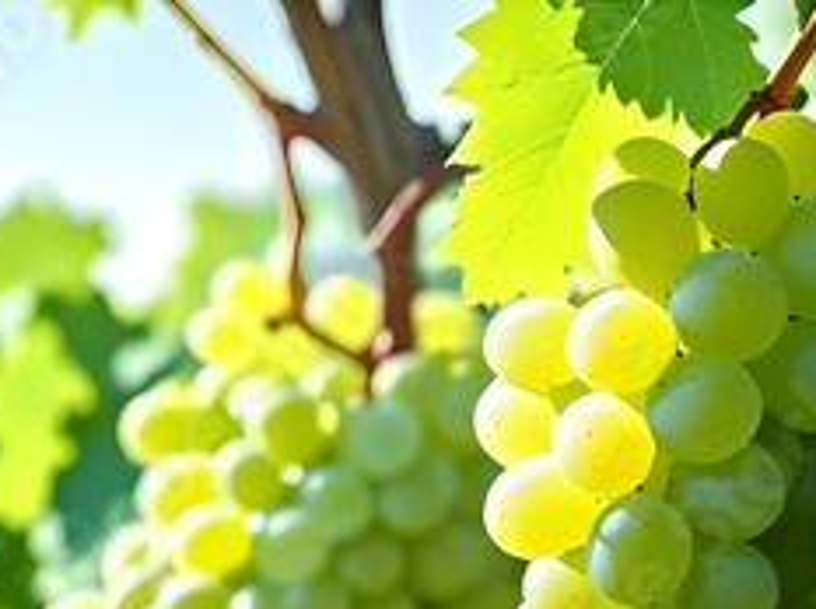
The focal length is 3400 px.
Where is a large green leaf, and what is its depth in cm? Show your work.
Position in the image: (26, 421)
Endpoints: (8, 526), (40, 320)
Size in the image = sqrt((40 - 8)^2 + (526 - 320)^2) = 208 px
Real size: about 8.9 cm
Distance = focal length * real size / size in the image = 3400 * 8.9 / 208 = 145.5 cm
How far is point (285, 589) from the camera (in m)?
0.979
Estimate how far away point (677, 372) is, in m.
0.767
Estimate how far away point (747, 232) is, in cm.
77.7
